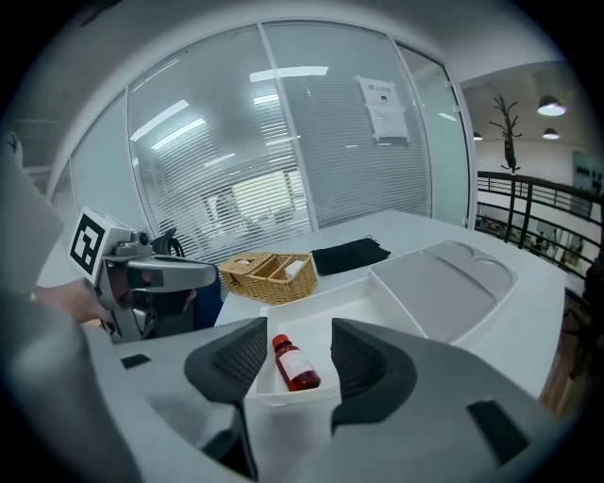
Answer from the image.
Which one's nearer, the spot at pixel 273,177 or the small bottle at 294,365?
small bottle at 294,365

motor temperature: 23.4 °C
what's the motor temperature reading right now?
23.4 °c

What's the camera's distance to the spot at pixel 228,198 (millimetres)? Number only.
745

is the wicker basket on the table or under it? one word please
on

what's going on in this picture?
a fisheye view from a gripper over a white table in an office, with a small red bottle in a white tray, a wicker basket, a black cloth and another gripper off to the left.

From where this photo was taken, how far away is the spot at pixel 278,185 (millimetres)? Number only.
770

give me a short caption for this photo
a gripper reaches over a white table in a glass-walled office.

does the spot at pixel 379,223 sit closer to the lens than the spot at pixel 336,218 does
Yes.

